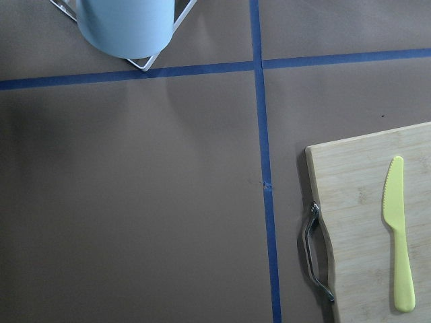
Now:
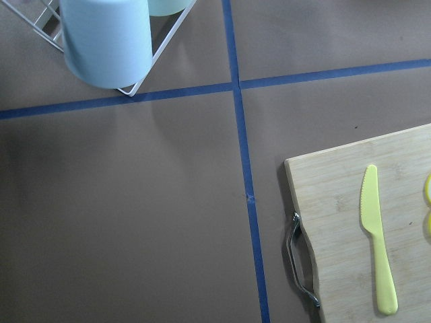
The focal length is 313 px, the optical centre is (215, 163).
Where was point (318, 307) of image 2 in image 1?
[332, 301]
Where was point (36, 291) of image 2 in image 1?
[37, 274]
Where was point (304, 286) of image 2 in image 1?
[318, 279]
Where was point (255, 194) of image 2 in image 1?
[273, 181]
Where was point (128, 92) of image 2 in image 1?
[143, 66]
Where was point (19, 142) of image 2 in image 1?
[23, 115]
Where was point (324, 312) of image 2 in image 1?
[339, 307]
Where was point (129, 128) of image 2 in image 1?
[142, 106]
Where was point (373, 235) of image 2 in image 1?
[394, 230]
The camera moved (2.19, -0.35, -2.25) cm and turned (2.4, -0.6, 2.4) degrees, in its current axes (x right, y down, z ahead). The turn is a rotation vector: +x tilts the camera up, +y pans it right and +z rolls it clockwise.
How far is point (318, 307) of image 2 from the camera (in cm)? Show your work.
Same point in image 1: (332, 301)
Lens distortion: small
Without the rotation = (332, 301) rotated by (-2.4, 0.6, -2.4) degrees = (344, 312)
Disparity in x = 344 − 318 = 26 px
Pixels from centre = 344 − 215 = 129 px
Depth = (focal length × move right − pixels from centre × move ahead) / disparity = (313 × 2.19 − 129 × (-2.25)) / 26 = (685.47 − (-290.25)) / 26 = 975.72 / 26 = 37.5 cm
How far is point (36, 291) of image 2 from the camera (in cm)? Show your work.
Same point in image 1: (37, 274)
Lens distortion: small
Without the rotation = (37, 274) rotated by (-2.4, 0.6, -2.4) degrees = (44, 296)
Disparity in x = 44 − 36 = 8 px, too small to triangulate
Depth by eye ≈ 35.9 cm
